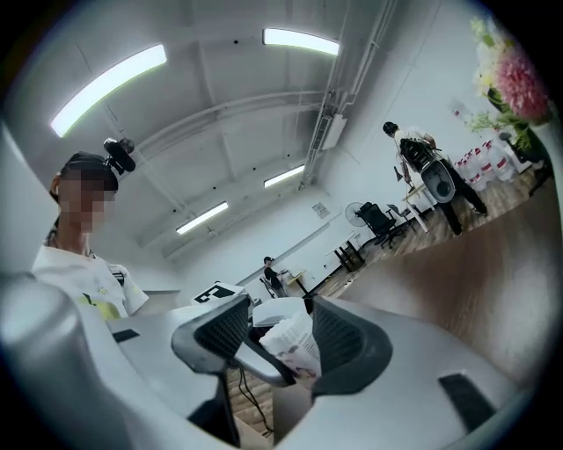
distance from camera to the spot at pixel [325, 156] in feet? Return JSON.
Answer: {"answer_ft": 12.1}
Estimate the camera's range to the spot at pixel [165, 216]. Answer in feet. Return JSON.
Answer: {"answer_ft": 7.9}
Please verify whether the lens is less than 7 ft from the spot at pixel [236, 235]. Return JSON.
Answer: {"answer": false}
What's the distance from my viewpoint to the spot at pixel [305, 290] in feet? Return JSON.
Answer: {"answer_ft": 10.9}
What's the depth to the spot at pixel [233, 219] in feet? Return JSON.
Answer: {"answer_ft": 12.0}
